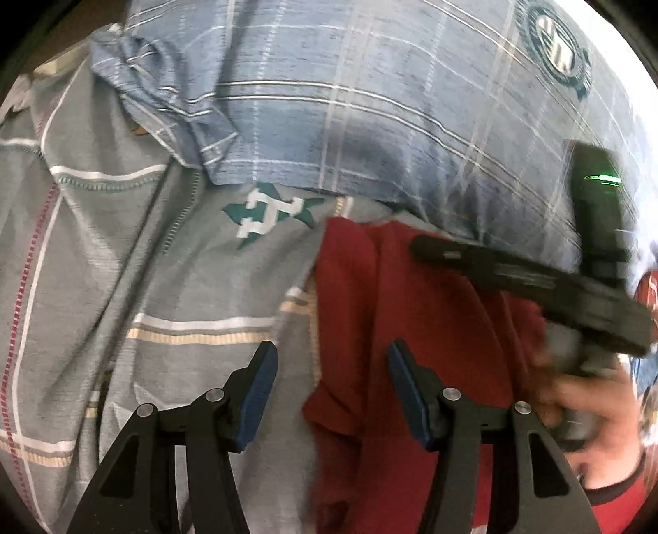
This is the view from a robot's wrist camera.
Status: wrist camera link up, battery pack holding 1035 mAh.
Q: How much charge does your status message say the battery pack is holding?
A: 1035 mAh
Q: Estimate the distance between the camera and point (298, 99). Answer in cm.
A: about 19.2 cm
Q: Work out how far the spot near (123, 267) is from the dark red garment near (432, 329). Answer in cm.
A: about 20.2 cm
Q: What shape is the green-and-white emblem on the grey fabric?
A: A star
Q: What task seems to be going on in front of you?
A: Clothes or other fabric items seem to be being handled, perhaps sorted or folded.
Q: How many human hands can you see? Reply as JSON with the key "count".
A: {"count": 1}
